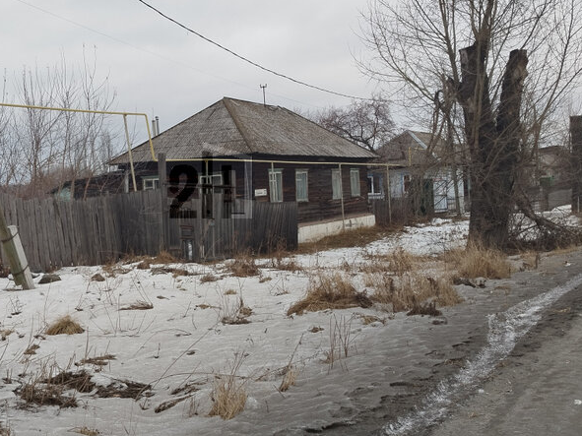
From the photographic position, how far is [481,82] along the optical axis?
14.6m

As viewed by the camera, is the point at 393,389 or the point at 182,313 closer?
the point at 393,389

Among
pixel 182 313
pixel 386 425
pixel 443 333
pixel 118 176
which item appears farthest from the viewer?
pixel 118 176

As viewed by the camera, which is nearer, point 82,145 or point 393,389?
point 393,389

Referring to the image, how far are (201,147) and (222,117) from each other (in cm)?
242

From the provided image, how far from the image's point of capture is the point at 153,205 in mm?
13502

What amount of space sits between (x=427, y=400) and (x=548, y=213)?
46.5ft

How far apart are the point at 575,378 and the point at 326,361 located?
1934 millimetres

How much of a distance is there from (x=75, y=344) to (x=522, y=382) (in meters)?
4.32

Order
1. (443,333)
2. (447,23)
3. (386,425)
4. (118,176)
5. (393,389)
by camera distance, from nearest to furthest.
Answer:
(386,425) < (393,389) < (443,333) < (447,23) < (118,176)

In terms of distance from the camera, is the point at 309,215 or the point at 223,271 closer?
the point at 223,271

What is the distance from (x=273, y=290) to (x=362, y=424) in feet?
18.0

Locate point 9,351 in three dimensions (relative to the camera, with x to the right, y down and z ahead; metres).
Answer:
(-2.91, 1.39, 5.95)

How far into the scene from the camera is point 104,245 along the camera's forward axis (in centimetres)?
1306

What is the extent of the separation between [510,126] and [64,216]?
1016cm

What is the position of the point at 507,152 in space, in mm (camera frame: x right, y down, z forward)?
(4979, -1535, 14854)

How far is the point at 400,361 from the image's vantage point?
5.51 m

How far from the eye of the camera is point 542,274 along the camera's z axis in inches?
427

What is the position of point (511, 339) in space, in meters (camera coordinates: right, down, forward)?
(2.14, 1.19, 6.27)

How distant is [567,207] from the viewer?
3156 cm

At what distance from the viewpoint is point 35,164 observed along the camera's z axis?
16354mm

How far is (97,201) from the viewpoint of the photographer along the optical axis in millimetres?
12904

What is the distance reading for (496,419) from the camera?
4.05 meters
